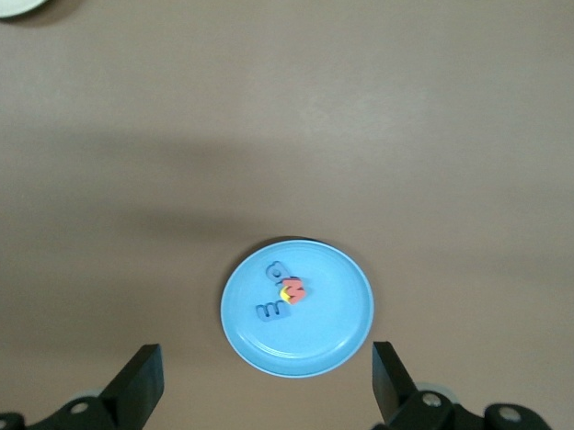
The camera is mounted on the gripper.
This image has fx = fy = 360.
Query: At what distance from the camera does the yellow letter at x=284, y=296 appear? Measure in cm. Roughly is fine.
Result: 47 cm from the camera.
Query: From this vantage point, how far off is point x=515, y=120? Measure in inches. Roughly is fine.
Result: Depth: 17 in.
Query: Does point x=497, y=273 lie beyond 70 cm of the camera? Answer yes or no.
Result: no
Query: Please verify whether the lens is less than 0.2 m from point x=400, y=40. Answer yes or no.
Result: no
